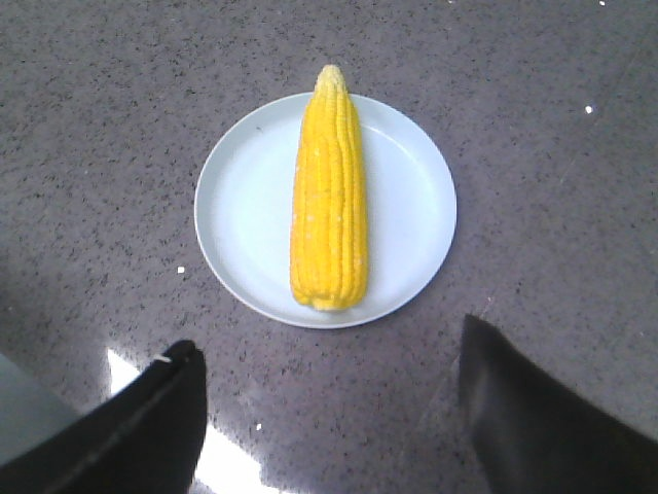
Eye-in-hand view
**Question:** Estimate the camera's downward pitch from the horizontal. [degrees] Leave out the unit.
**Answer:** 70

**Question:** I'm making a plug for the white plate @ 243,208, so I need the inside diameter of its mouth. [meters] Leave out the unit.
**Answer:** 0.174

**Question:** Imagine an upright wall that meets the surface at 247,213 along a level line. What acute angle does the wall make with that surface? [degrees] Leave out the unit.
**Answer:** 88

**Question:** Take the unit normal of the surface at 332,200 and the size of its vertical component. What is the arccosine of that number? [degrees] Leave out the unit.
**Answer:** 4

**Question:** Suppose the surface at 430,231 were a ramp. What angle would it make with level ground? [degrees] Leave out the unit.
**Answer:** 36

